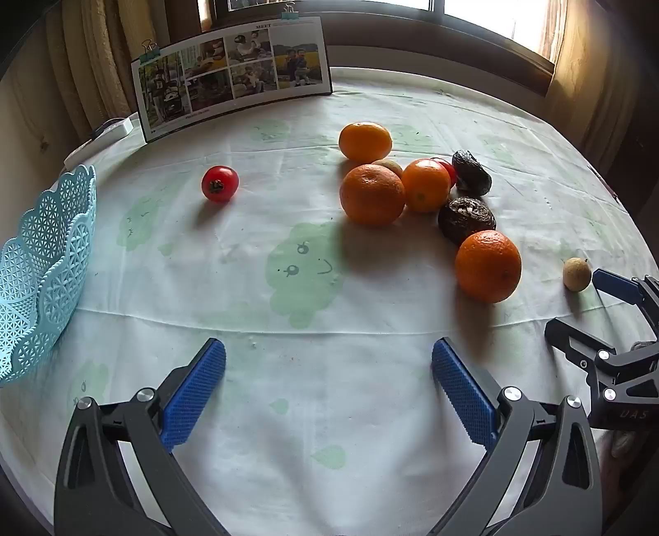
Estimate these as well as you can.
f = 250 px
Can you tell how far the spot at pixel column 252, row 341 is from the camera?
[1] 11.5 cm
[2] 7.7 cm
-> 1
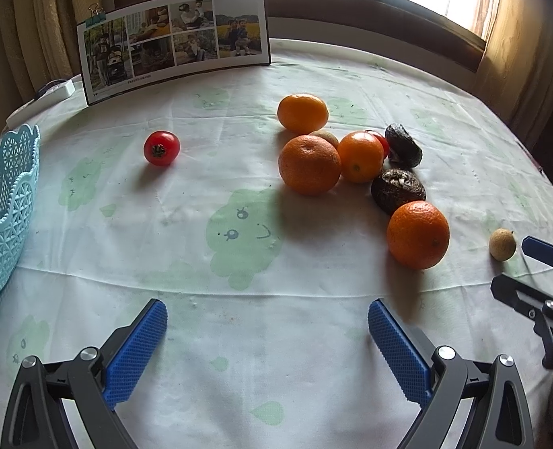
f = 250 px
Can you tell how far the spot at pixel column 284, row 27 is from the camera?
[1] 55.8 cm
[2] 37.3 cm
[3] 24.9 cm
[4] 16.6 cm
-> 1
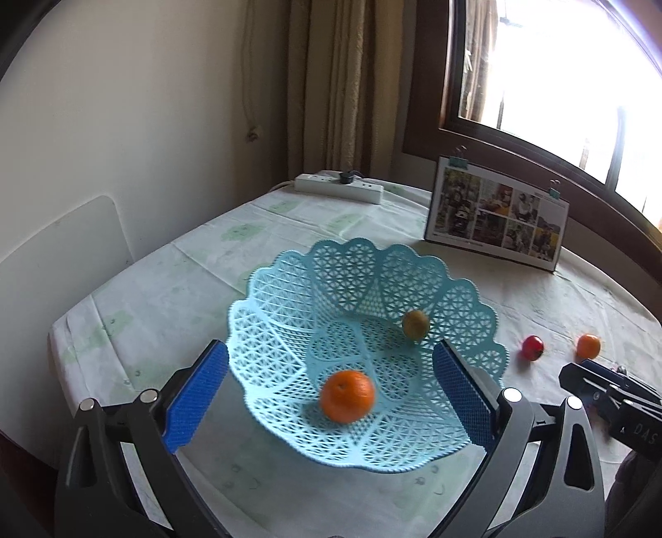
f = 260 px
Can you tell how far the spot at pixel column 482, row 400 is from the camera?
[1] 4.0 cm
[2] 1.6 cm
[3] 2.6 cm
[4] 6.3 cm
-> 4
